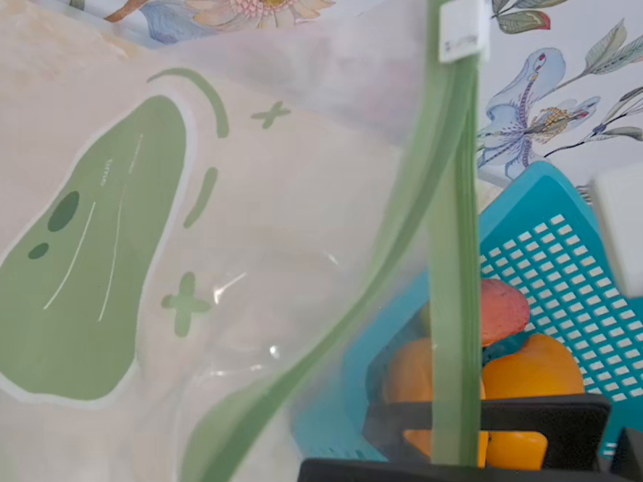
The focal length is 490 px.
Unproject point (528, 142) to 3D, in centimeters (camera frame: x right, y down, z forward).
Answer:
(22.7, -10.5, 68.1)

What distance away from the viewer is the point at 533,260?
52.8cm

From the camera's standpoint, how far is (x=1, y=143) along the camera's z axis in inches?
11.16

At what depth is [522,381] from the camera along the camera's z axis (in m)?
0.432

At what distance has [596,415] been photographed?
18.3 cm

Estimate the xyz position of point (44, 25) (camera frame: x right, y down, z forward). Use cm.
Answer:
(-21.1, -15.8, 34.5)

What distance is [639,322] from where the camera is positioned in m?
0.515

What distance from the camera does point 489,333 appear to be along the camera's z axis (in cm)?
45.1

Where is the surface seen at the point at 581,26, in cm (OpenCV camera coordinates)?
(21.9, -17.8, 54.3)

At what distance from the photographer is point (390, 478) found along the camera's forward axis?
134mm

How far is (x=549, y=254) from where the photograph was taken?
0.523m

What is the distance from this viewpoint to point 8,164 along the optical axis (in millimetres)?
282

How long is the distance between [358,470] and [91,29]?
1.242ft

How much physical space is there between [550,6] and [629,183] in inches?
17.05
